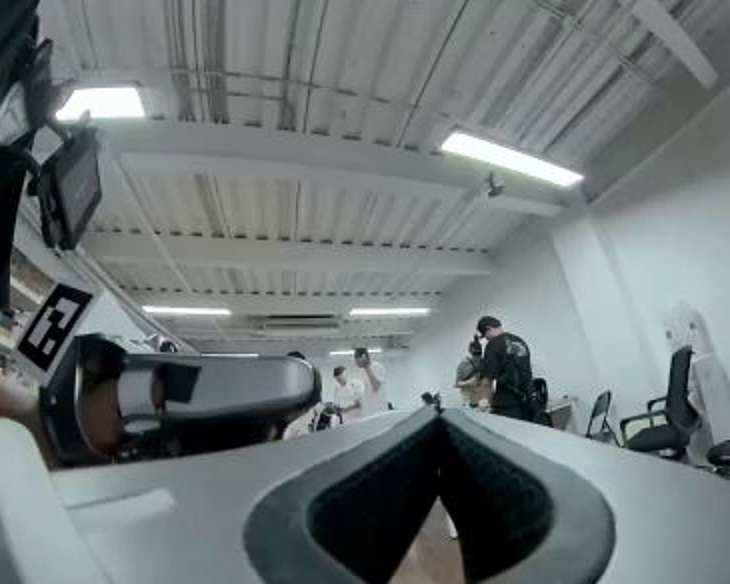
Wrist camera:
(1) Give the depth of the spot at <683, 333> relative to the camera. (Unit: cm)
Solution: Maybe 139 cm.
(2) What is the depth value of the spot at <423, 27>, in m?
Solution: 1.32 m from the camera.
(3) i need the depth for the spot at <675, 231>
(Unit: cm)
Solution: It's about 149 cm away.
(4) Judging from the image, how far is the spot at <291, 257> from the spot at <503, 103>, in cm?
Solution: My estimate is 258 cm.
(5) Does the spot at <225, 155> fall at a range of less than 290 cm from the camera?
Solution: yes
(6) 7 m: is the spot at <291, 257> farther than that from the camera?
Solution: no
